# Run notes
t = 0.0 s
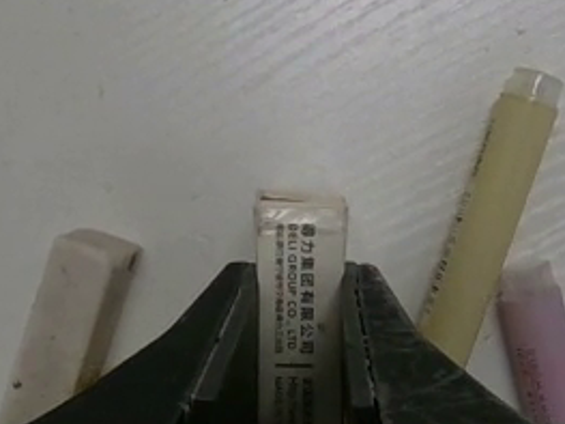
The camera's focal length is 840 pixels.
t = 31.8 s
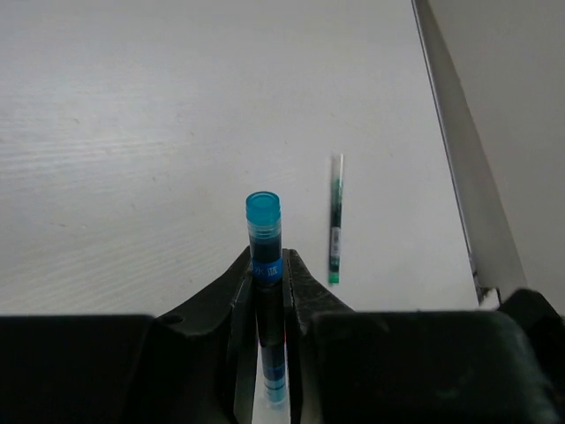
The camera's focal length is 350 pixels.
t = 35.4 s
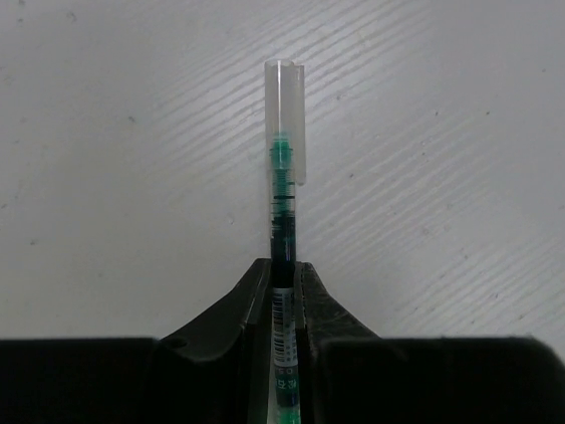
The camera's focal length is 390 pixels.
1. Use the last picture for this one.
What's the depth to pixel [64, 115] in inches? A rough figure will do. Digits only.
6
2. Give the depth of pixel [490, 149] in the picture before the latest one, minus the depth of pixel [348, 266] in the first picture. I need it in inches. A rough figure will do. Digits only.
19
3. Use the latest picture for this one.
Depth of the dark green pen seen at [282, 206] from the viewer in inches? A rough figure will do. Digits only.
6
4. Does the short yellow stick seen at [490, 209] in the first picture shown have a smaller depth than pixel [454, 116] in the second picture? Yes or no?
Yes
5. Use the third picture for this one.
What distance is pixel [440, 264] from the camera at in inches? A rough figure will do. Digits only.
6
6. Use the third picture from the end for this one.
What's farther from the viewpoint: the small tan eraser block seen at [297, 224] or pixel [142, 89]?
pixel [142, 89]
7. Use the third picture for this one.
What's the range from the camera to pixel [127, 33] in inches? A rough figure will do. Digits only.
6
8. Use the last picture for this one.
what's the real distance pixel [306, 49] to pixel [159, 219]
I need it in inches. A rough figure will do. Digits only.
3
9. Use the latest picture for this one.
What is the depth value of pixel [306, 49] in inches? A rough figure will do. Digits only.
6
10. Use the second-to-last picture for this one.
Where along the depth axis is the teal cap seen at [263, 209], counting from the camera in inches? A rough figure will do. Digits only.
4
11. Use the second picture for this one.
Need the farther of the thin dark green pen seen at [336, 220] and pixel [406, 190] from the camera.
pixel [406, 190]
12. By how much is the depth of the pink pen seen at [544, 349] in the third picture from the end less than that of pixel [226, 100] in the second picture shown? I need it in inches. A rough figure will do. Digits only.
6
